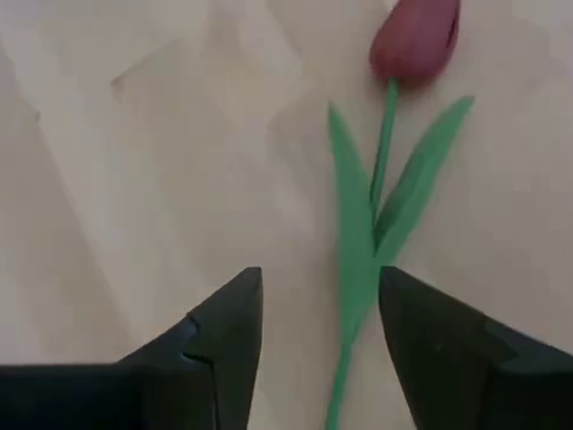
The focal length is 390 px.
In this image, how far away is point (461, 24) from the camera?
17.8cm

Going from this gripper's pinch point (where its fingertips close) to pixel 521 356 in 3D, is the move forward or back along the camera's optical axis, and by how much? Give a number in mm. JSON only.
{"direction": "back", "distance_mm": 48}

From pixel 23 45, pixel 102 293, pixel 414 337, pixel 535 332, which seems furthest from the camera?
pixel 23 45

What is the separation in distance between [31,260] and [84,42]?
0.399ft

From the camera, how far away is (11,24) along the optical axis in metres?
0.218

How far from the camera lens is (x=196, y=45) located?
0.198 meters

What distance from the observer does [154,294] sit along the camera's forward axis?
189 millimetres

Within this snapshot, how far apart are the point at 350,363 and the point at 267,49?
15.5 cm

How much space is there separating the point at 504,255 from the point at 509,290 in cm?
1.5

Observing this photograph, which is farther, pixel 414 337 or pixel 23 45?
pixel 23 45

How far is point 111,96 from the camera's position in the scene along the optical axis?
0.666 ft

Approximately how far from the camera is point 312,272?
178 millimetres

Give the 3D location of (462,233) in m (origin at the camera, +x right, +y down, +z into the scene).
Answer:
(0.077, 0.008, 0.170)

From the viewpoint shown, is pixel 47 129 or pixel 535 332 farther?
pixel 47 129

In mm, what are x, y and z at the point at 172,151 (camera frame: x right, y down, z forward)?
(-58, -32, 195)

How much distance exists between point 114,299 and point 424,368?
0.529ft

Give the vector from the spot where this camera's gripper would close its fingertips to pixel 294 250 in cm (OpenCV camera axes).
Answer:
(-0.6, -0.3, 7.1)

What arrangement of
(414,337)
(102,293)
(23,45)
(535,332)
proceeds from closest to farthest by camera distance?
(414,337) < (535,332) < (102,293) < (23,45)

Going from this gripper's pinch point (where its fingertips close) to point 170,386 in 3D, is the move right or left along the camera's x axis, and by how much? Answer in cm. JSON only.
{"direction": "left", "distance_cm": 2.3}

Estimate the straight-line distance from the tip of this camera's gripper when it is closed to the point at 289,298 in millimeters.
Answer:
72

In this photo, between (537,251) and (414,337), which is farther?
(537,251)

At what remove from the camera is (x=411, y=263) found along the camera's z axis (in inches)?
6.76

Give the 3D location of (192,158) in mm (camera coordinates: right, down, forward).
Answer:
(-47, -28, 192)

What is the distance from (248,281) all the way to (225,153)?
108 mm

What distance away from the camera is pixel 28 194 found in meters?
0.205

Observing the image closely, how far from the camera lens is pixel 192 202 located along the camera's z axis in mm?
190

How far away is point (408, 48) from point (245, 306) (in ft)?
0.419
